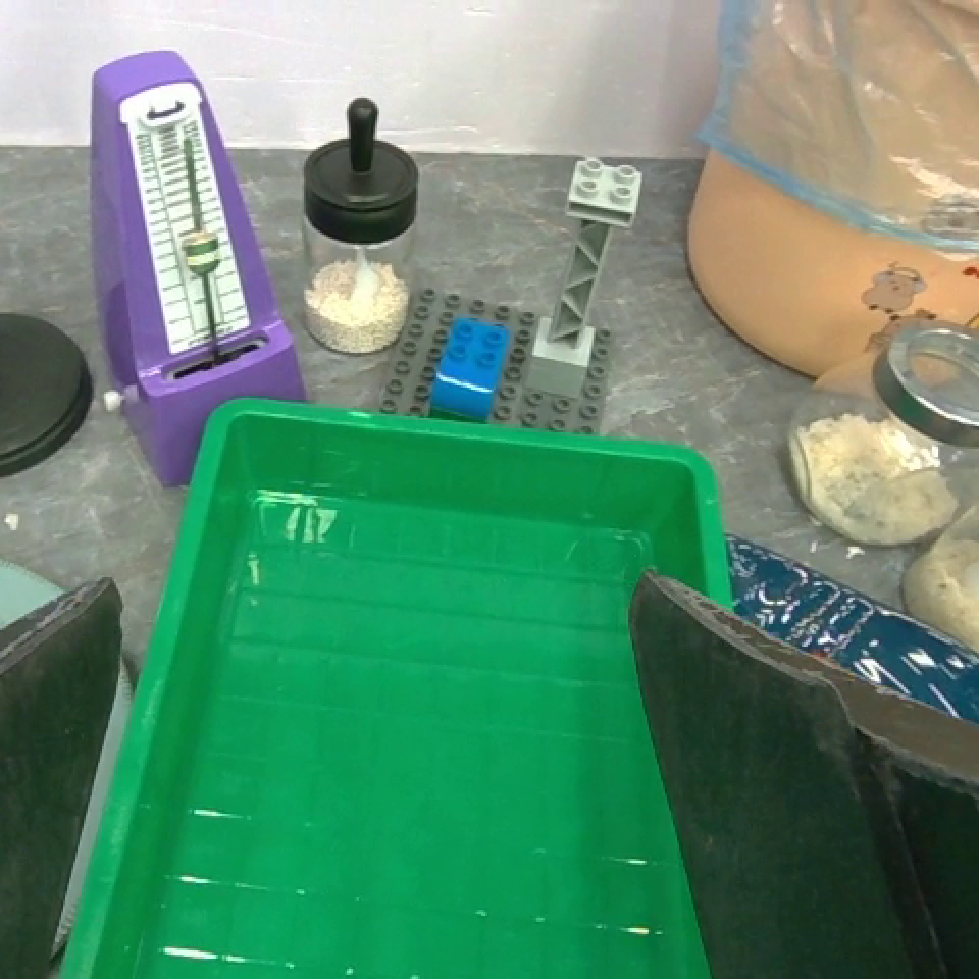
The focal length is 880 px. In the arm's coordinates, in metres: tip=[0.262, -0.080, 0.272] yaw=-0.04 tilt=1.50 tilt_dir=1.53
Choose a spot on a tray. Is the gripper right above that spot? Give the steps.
Tray: pixel (390, 814)
Going straight down, the gripper lands at: (350, 910)
Gap right in the image ≈ 0.015 m
Gap up in the image ≈ 0.039 m
Image right, in the arm's axes = (cos(yaw), sin(yaw)) = (cos(-0.04), sin(-0.04)) = (0.999, -0.040)
Image up, in the arm's axes = (-sin(yaw), cos(yaw)) = (0.040, 0.999)
Move = gap right × image right + gap up × image up = 0.015 × (0.999, -0.040) + 0.039 × (0.040, 0.999) = (0.017, 0.038) m
Goal = tip + move = (0.262, -0.080) + (0.017, 0.038) = (0.279, -0.042) m
Distance to move = √(0.017² + 0.038²) = 0.042 m
Lined up (within 0.02 m)? 0.042 ≥ 0.02, so no
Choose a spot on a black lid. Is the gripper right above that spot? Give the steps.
Black lid: pixel (359, 172)
Going straight down, the gripper lands at: (350, 910)
Gap right in the image ≈ -0.006 m
Gap up in the image ≈ 0.335 m
Image right, in the arm's axes = (cos(yaw), sin(yaw)) = (cos(-0.04), sin(-0.04)) = (0.999, -0.040)
Image up, in the arm's axes = (-sin(yaw), cos(yaw)) = (0.040, 0.999)
Move = gap right × image right + gap up × image up = -0.006 × (0.999, -0.040) + 0.335 × (0.040, 0.999) = (0.007, 0.335) m
Goal = tip + move = (0.262, -0.080) + (0.007, 0.335) = (0.269, 0.255) m
Distance to move = √(0.007² + 0.335²) = 0.335 m
Lined up (within 0.02 m)? 0.335 ≥ 0.02, so no
